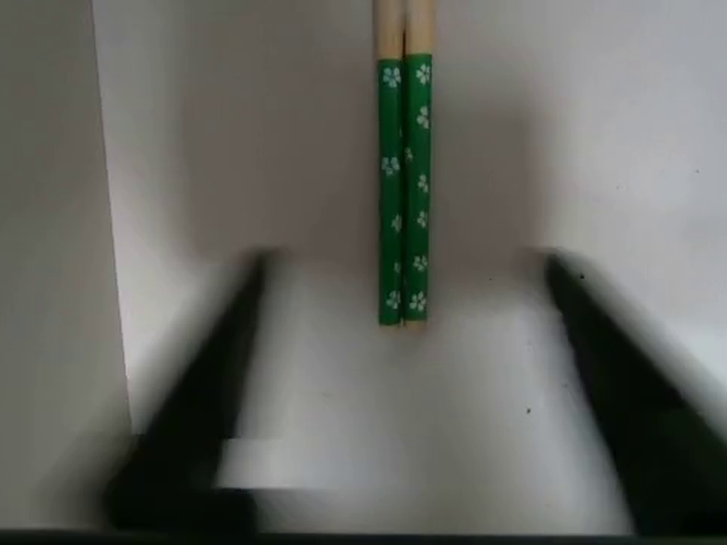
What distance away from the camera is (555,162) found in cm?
15.0

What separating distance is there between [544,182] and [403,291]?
55 mm

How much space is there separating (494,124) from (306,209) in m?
0.063

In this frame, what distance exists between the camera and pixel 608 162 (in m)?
0.148

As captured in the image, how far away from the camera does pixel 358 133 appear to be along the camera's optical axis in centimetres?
15.2

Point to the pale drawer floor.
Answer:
(677, 137)

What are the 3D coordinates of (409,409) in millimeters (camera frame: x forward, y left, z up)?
(172, -16, -48)

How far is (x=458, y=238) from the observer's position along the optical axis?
0.518 feet

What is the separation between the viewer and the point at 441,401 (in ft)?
0.560

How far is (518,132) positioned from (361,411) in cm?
10.5

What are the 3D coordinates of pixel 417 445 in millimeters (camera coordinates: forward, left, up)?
(175, -19, -61)

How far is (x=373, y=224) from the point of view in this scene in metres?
0.159

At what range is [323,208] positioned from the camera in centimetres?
15.8

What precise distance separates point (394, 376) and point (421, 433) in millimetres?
24

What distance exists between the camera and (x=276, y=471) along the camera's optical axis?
179 millimetres
